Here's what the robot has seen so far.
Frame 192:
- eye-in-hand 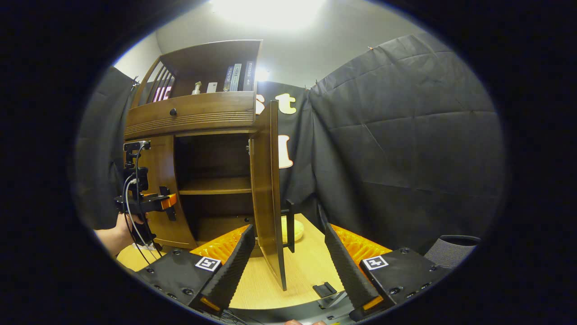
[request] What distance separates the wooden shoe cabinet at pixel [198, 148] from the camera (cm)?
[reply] The depth is 68.9 cm.
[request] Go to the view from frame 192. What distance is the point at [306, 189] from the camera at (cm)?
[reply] The depth is 123.3 cm.
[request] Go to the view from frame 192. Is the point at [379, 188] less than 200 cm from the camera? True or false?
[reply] true
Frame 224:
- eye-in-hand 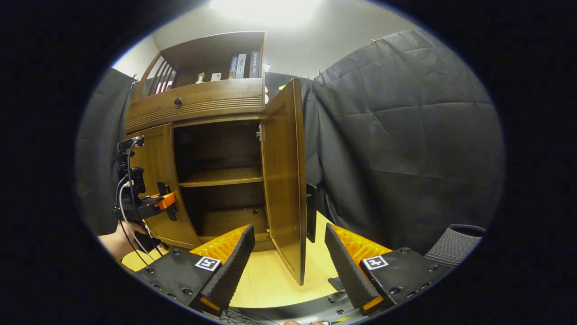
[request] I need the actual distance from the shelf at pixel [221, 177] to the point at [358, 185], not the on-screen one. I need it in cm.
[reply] I'd say 82.8 cm.
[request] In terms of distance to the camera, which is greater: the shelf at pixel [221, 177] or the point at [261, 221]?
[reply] the point at [261, 221]
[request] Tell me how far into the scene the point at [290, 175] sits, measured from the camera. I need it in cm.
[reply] It's about 21.4 cm away.
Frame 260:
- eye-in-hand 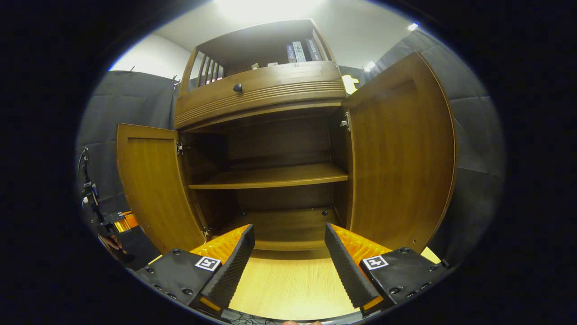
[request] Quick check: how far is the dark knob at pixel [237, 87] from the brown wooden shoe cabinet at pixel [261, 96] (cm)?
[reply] It's about 7.9 cm.
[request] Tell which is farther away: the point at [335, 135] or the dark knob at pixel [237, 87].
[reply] The point at [335, 135], it's more distant.
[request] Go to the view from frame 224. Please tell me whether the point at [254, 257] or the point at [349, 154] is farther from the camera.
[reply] It's the point at [349, 154].
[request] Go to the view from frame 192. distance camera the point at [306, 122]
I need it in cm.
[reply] Maybe 127.5 cm.
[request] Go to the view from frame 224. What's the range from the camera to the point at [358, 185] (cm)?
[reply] 89.0 cm or so.
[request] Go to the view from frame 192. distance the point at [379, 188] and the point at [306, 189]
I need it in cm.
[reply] My estimate is 67.9 cm.
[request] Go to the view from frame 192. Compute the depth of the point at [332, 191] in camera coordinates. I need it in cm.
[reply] It's about 103.4 cm away.
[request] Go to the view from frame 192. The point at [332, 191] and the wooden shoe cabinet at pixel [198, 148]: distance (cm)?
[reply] It's about 95.4 cm.
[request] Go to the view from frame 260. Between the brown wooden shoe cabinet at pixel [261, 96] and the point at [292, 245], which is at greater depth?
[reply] Probably the point at [292, 245].
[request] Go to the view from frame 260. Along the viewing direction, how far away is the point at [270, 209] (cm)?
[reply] 83.1 cm or so.
